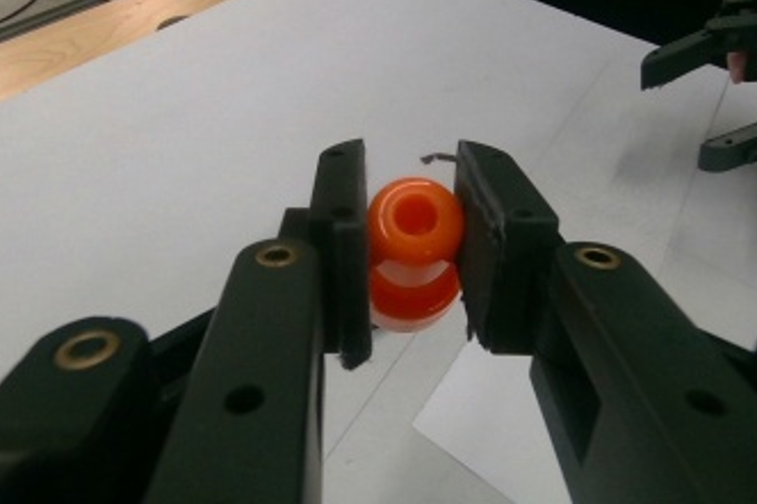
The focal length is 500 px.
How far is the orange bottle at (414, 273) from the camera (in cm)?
11.0
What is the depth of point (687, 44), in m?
0.29
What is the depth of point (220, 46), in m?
0.39
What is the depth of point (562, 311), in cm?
7.4
